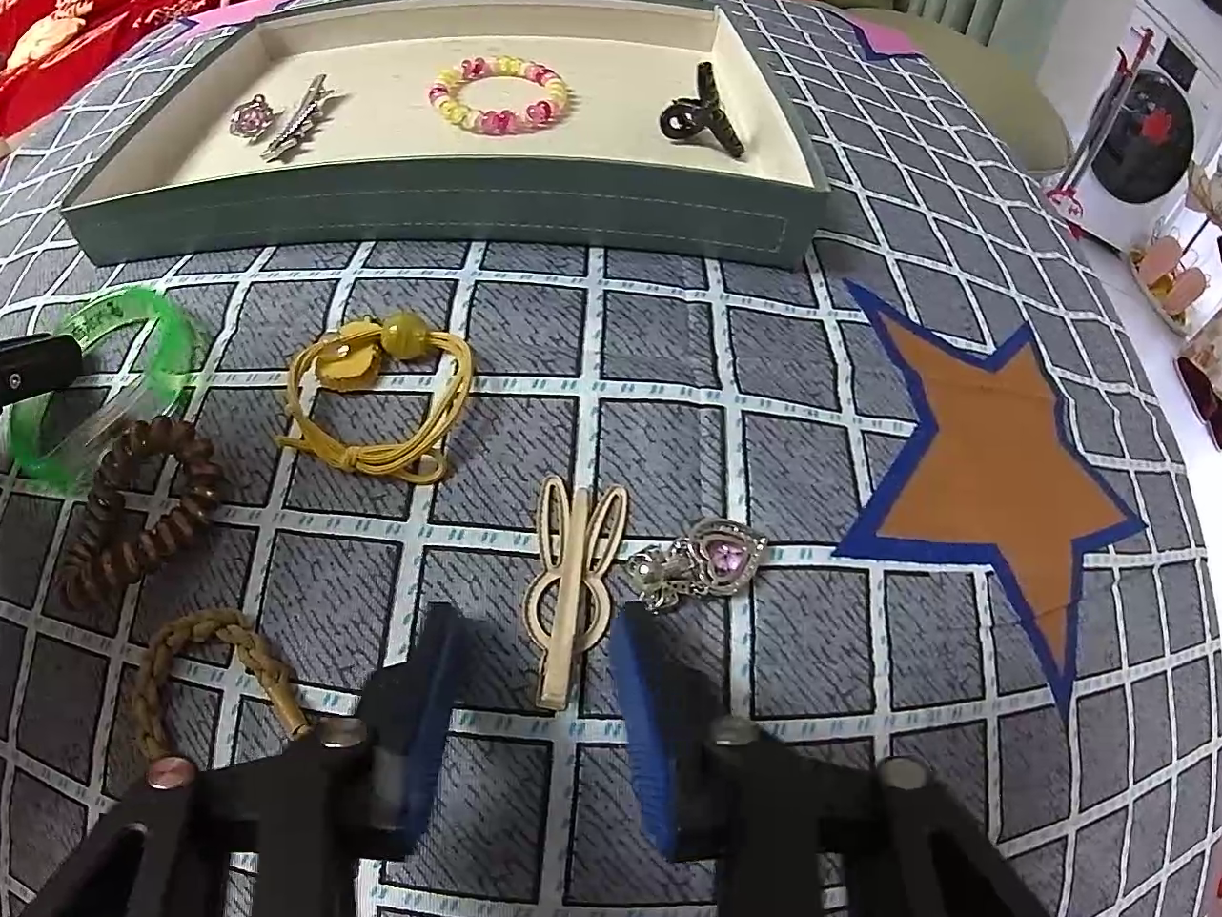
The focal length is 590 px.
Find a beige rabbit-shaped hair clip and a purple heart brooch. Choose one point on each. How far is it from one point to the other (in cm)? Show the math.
Beige rabbit-shaped hair clip: pixel (572, 578), depth ≈ 13.2 cm
Purple heart brooch: pixel (701, 564), depth ≈ 13.2 cm
Difference across the image ≈ 3.0 cm
Depth difference = 13.2 - 13.2 = 0.0 cm
Distance = √(difference across the image² + depth difference²) = √(3.0² + 0.0²) = 3.0 cm
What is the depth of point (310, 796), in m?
0.060
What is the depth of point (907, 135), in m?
0.249
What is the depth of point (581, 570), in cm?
13.3
